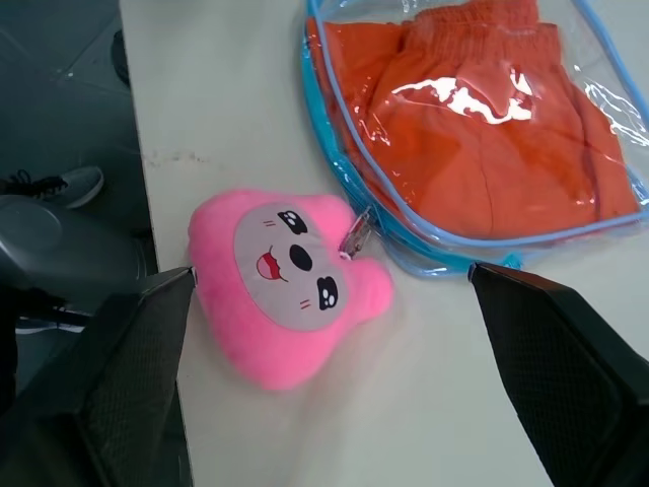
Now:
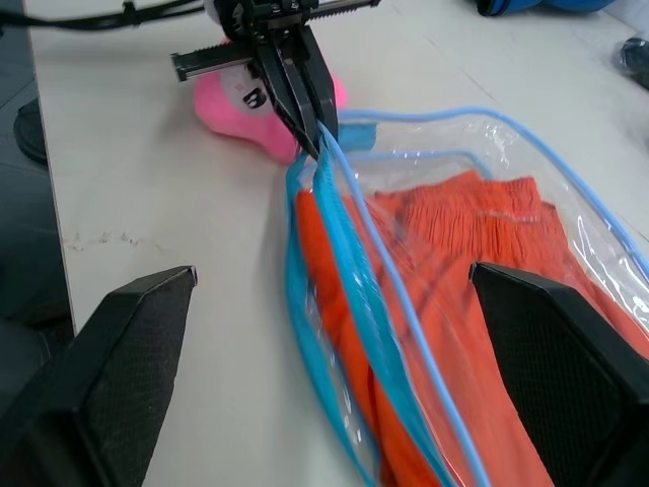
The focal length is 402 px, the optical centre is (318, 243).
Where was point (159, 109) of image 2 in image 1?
[224, 32]
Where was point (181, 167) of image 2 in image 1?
[242, 91]
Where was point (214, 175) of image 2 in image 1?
[272, 98]
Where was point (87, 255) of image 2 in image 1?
[163, 170]
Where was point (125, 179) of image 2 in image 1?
[194, 102]
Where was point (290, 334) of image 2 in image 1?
hidden
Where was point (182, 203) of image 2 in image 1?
[242, 125]
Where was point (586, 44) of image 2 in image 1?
out of view
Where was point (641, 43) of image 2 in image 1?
out of view
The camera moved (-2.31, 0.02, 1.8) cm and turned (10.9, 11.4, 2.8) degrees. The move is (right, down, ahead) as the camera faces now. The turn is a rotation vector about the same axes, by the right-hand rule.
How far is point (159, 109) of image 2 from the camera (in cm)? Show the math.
In image 1: (224, 32)
Lens distortion: small
Corrected for the turn = (224, 32) rotated by (-10.9, -11.4, -2.8) degrees = (137, 118)
Shift in x = 137 - 159 = -22 px
Pixels from centre = 137 - 318 = -181 px
Depth = (focal length · move right - pixels from centre · move ahead) / shift = (402 · (-2.31) - (-181) · 1.8) / (-22) = (-928.62 - (-325.8)) / (-22) = -602.82 / (-22) = 27.4 cm
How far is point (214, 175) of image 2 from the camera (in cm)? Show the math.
In image 1: (272, 98)
Lens distortion: small
Corrected for the turn = (272, 98) rotated by (-10.9, -11.4, -2.8) degrees = (187, 180)
Shift in x = 187 - 214 = -27 px
Pixels from centre = 187 - 318 = -131 px
Depth = (focal length · move right - pixels from centre · move ahead) / shift = (402 · (-2.31) - (-131) · 1.8) / (-27) = (-928.62 - (-235.8)) / (-27) = -692.82 / (-27) = 25.7 cm
